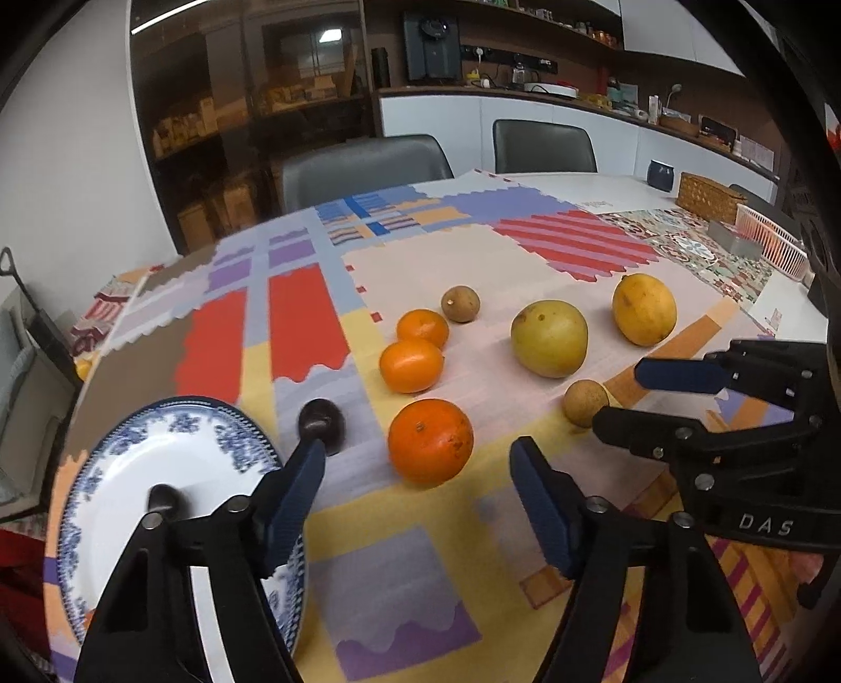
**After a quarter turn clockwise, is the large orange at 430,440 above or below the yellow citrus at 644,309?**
Above

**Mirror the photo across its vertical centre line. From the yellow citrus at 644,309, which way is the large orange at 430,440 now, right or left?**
Right

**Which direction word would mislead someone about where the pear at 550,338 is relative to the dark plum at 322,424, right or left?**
Left

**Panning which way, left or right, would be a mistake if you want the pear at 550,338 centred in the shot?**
Left

